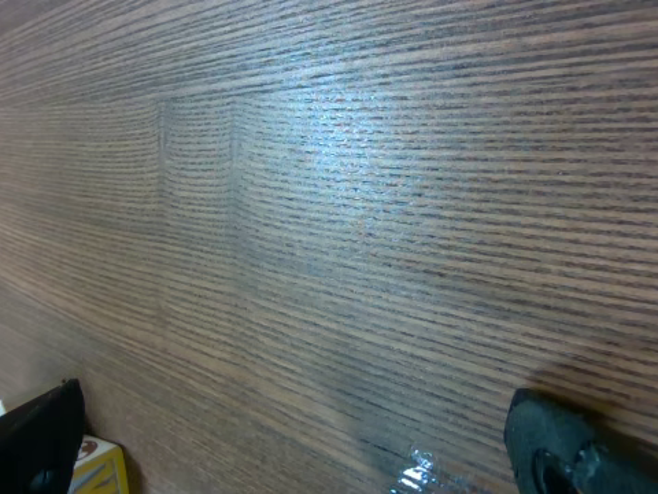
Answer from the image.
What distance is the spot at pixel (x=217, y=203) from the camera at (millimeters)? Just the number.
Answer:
132
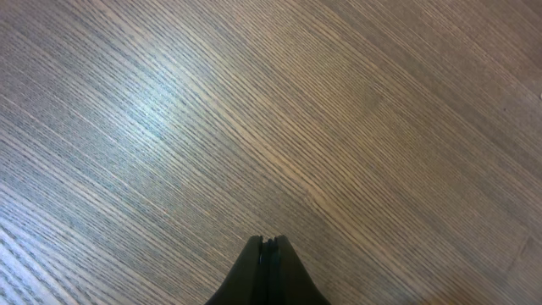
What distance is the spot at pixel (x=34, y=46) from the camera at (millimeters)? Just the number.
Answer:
164
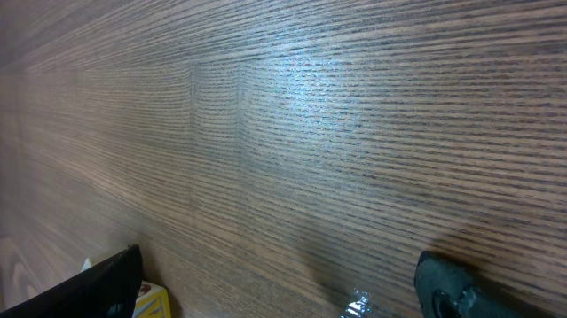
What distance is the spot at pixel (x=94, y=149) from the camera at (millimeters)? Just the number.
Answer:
213
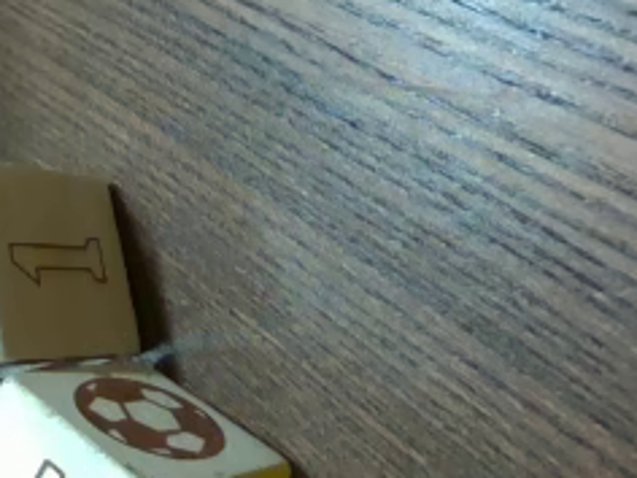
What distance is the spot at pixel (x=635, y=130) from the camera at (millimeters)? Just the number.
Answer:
98
